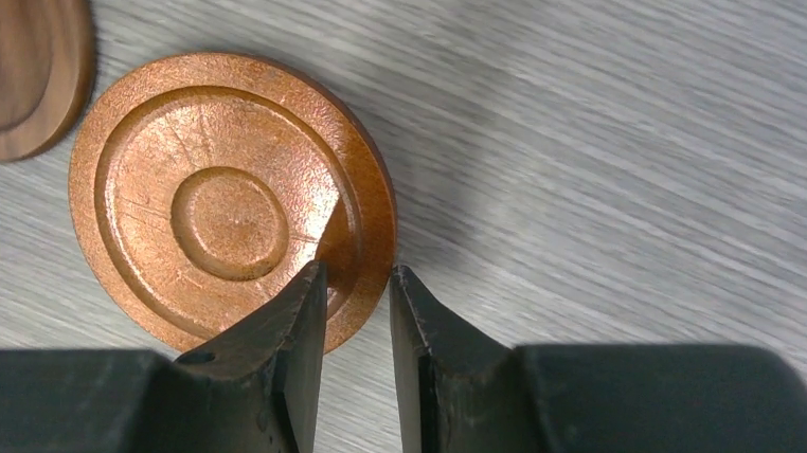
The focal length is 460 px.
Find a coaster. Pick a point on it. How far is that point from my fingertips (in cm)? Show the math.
Where the fingertips would meet: at (356, 273), depth ≈ 14.9 cm
Coaster: at (229, 195), depth ≈ 14.5 cm
Ahead = object depth - fingertip depth = 14.5 - 14.9 = -0.4 cm
Right of the fingertips ≈ -4.0 cm
Down from the fingertips ≈ -2.5 cm
Total distance = sqrt(ahead^2 + right^2 + down^2) = sqrt((-0.4)^2 + (-4.0)^2 + (-2.5)^2) = 4.7 cm
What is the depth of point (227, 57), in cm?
12.9
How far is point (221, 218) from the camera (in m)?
0.15
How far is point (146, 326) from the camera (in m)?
0.16
